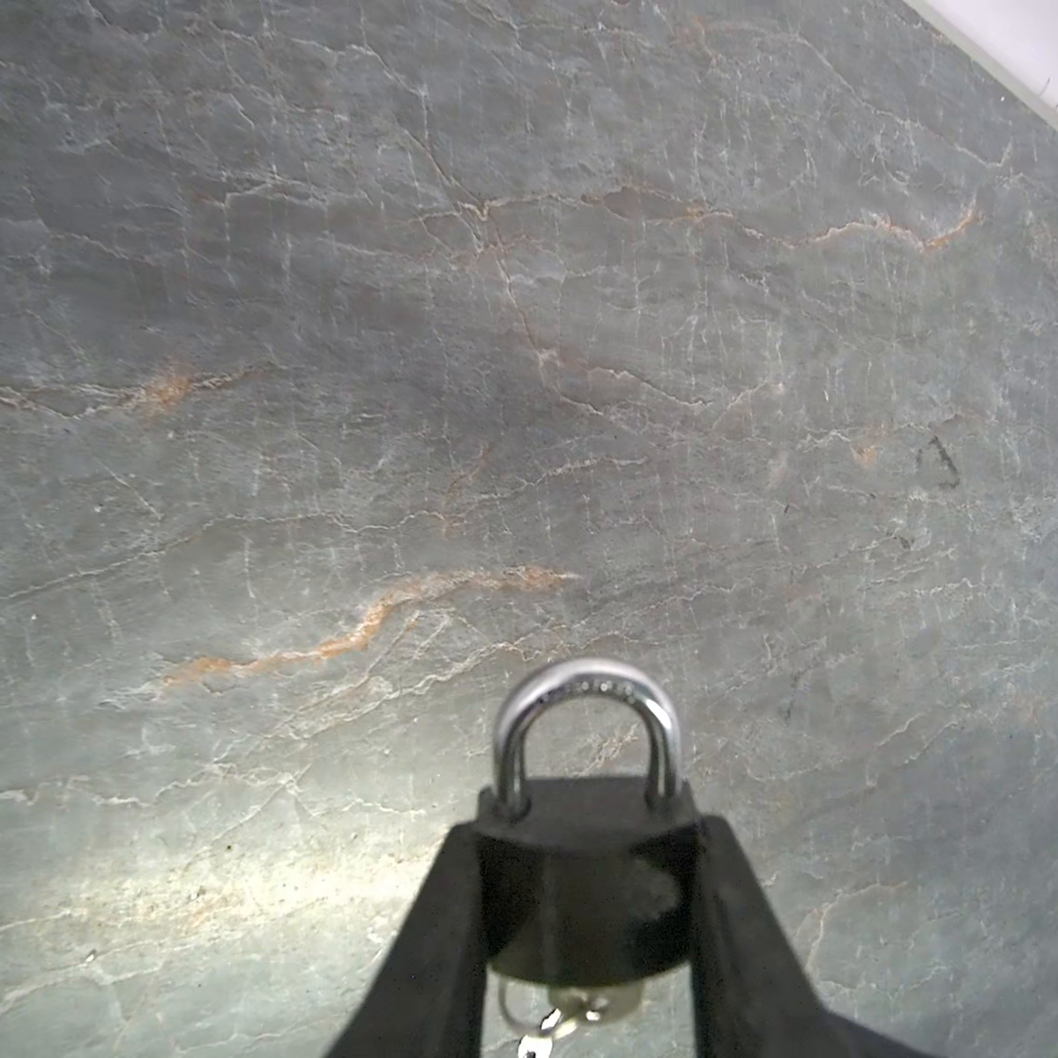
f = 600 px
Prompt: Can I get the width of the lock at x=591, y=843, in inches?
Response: 1.2 inches.

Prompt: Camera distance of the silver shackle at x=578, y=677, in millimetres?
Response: 79 millimetres.

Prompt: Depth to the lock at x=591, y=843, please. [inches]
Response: 3.1 inches.

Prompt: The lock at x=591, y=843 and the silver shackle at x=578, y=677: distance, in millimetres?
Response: 21 millimetres.

